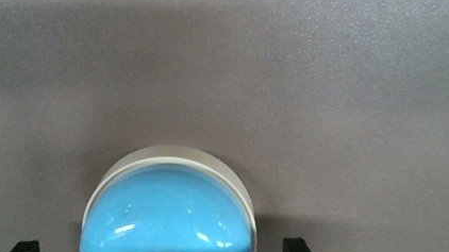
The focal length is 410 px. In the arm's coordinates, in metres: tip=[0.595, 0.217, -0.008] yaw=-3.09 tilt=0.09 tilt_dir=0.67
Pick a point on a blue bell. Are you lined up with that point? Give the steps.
Blue bell: pixel (167, 249)
Spot straight below the gripper: (161, 247)
Offset right in the image ~ 0.008 m
Offset up in the image ~ 0.023 m
Image right, in the arm's axes = (cos(yaw), sin(yaw)) = (cos(-3.09), sin(-3.09)) = (-0.999, -0.052)
Image up, in the arm's axes = (-sin(yaw), cos(yaw)) = (0.052, -0.999)
Move = offset right * image right + offset up * image up = 0.008 * (-0.999, -0.052) + 0.023 * (0.052, -0.999) = (-0.007, -0.023) m
New position = tip + move = (0.595, 0.217) + (-0.007, -0.023) = (0.588, 0.194) m
Distance to move = sqrt((-0.007)**2 + (-0.023)**2) = 0.024 m
Lined up (within 0.02 m)? 0.024 >= 0.02, so no
